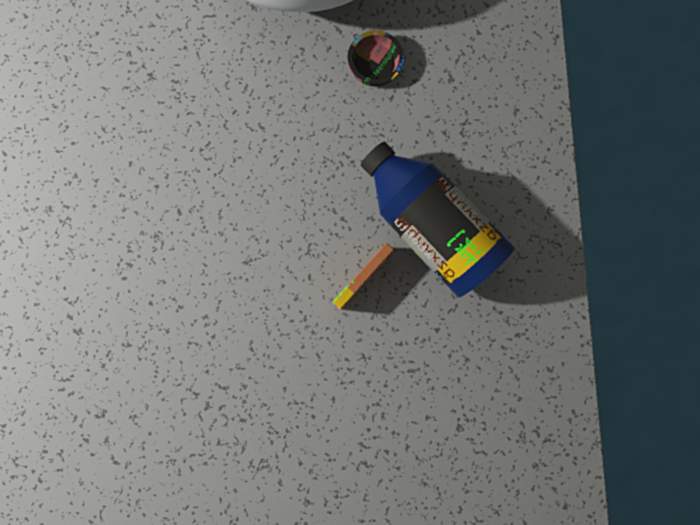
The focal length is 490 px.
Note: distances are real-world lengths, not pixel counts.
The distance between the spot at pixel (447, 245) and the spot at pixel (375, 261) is 6.5 centimeters.
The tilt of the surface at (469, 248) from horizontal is 8 degrees.
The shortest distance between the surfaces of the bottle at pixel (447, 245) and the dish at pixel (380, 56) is 6.5 centimeters.
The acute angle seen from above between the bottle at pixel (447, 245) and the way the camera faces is 42 degrees.
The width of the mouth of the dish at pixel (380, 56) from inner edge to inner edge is 4.4 centimeters.
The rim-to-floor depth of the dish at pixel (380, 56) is 1.1 centimeters.
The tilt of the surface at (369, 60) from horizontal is 0 degrees.
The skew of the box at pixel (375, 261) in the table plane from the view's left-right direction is 48 degrees.
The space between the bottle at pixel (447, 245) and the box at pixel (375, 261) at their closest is 1.2 centimeters.
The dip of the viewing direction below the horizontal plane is 84 degrees.
